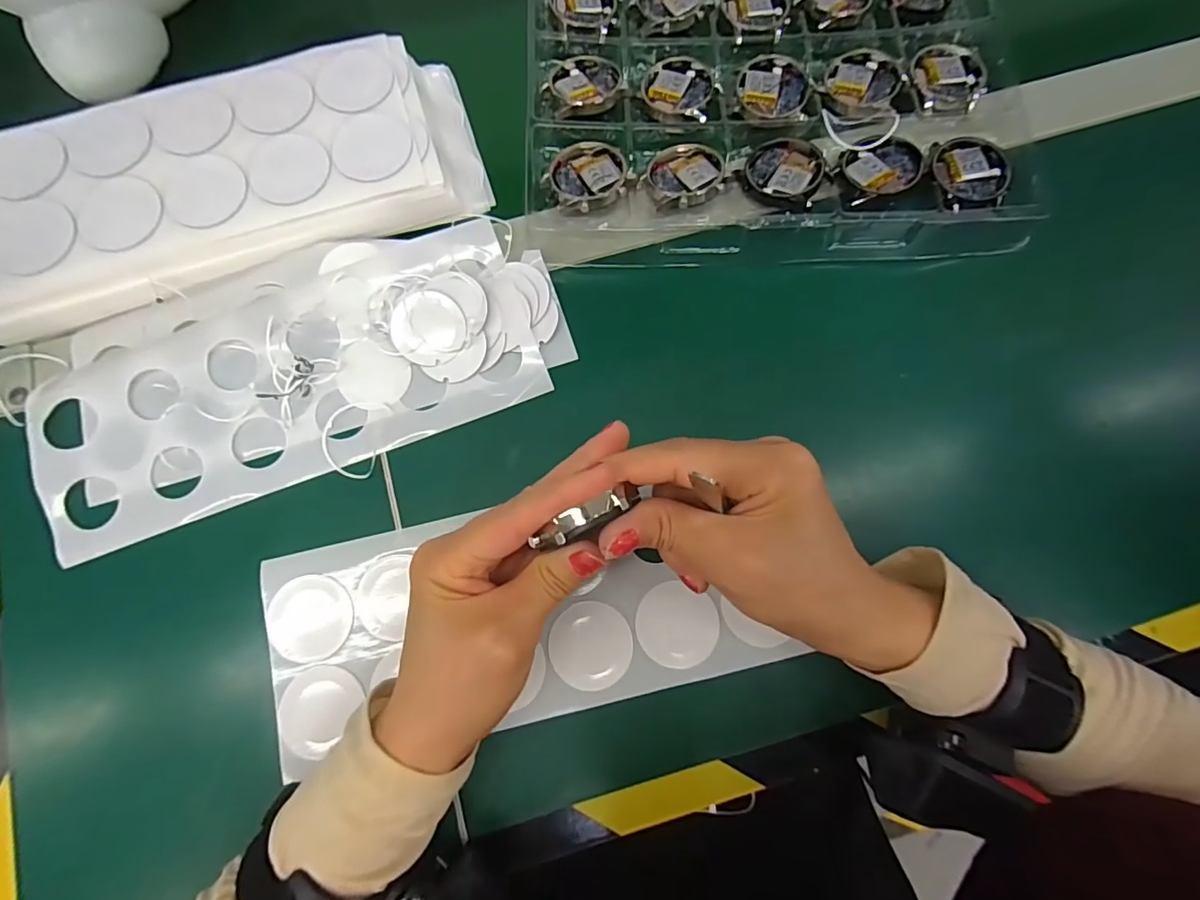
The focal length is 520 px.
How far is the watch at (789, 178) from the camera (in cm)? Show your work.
Edges: (740, 173), (827, 173)
Actual size ≈ 5.2 cm
Apparent size = 827 - 740 = 87 px
Distance from the camera = focal length * actual size / apparent size = 520 * 5.2 / 87 = 31.1 cm
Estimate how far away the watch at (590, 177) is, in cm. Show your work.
Edges: (543, 177), (626, 177)
Actual size ≈ 5.0 cm
Apparent size = 626 - 543 = 83 px
Distance from the camera = focal length * actual size / apparent size = 520 * 5.0 / 83 = 31.3 cm
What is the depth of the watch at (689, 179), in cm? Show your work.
Edges: (644, 176), (725, 176)
Actual size ≈ 4.8 cm
Apparent size = 725 - 644 = 81 px
Distance from the camera = focal length * actual size / apparent size = 520 * 4.8 / 81 = 30.8 cm
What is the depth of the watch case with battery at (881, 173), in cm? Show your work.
Edges: (839, 183), (923, 159)
Actual size ≈ 5.2 cm
Apparent size = sqrt((923 - 839)^2 + (183 - 159)^2) = 87 px
Distance from the camera = focal length * actual size / apparent size = 520 * 5.2 / 87 = 31.1 cm
